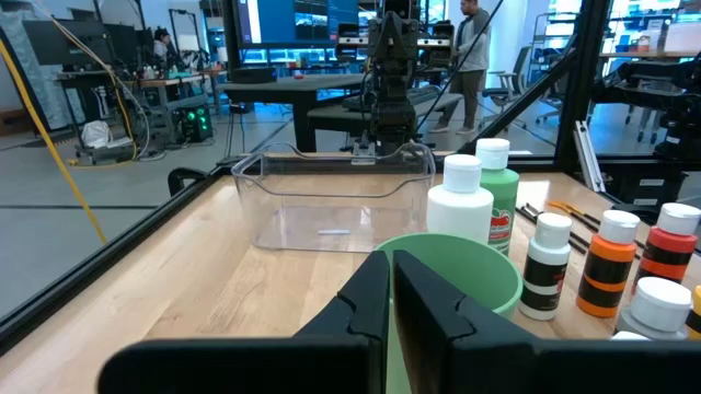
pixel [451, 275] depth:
23.9 centimetres
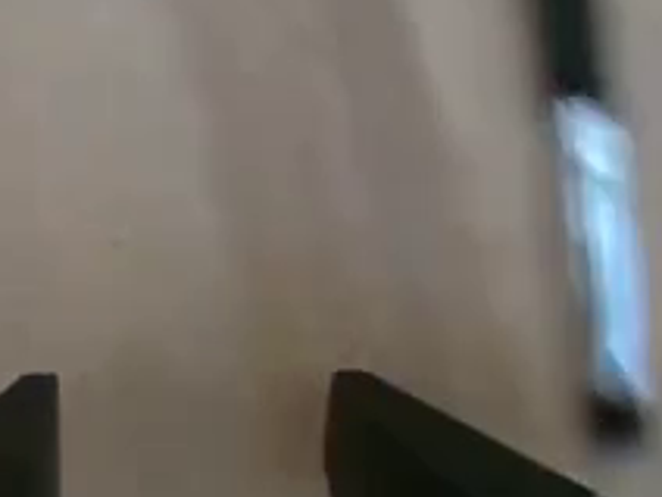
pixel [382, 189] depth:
11.8 centimetres
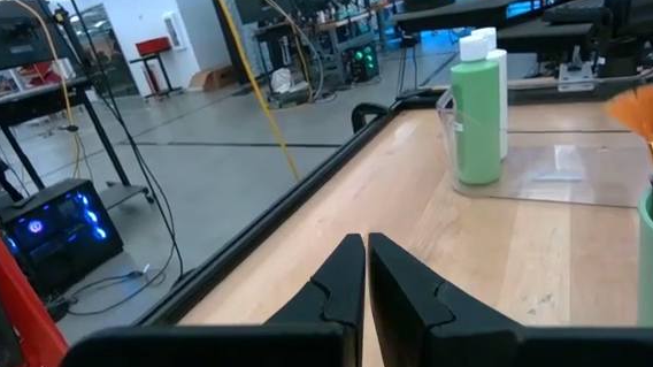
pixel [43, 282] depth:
208.0 centimetres
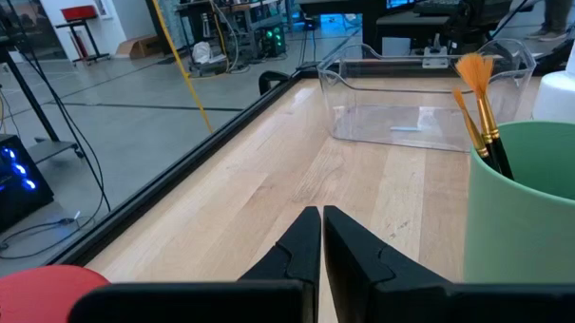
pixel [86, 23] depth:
566.8 centimetres
